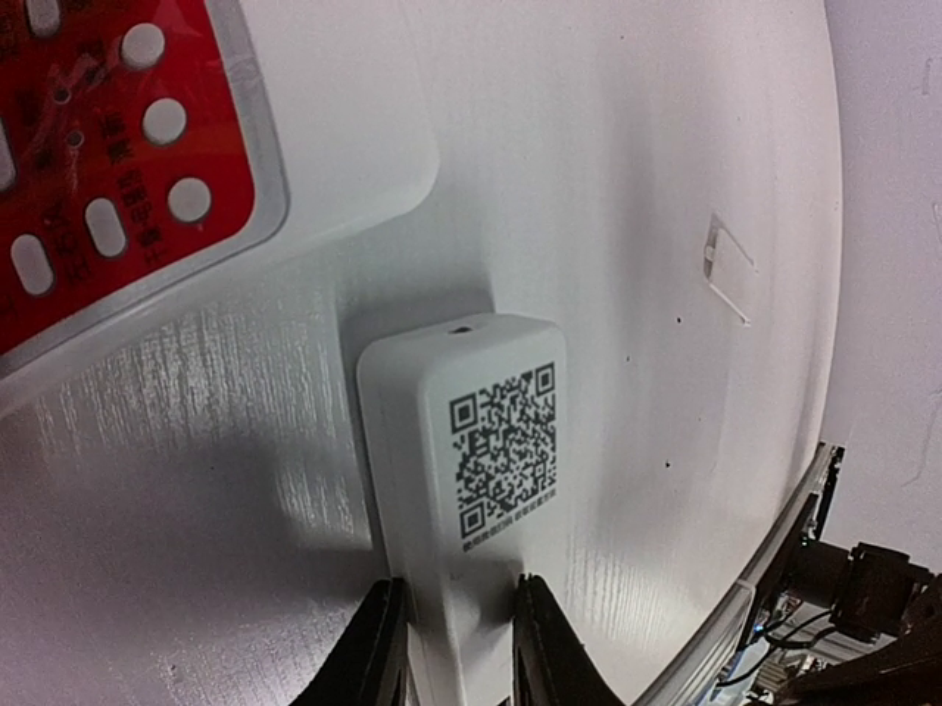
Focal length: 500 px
[request] Suppose you skip the red-faced remote located at (118, 162) except when it is farther from the camera than the white remote control located at (465, 441). Do you skip the red-faced remote located at (118, 162)? Answer in JSON.
[reply] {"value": "yes"}
[request] To reach the red-faced remote located at (118, 162) starting at the white remote control located at (465, 441), which would be the wrong way to move in the image, right or left? Answer in JSON.
[reply] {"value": "right"}
[request] Which way should I slide the picture under the crop box to centre the red-faced remote located at (118, 162), left or right? Answer in JSON.
[reply] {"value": "right"}
